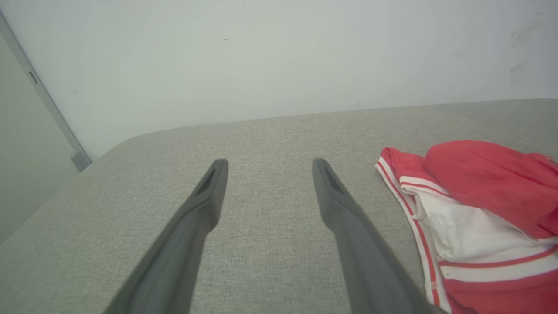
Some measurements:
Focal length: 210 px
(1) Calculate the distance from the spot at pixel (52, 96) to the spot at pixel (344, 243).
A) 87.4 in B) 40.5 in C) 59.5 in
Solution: B
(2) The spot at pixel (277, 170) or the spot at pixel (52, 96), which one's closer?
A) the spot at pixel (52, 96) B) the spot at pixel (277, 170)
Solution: B
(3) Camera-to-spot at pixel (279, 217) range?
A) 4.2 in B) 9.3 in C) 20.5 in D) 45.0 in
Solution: B
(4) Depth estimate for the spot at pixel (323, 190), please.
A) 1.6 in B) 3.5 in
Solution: B
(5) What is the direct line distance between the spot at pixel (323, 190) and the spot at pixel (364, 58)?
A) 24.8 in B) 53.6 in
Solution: A
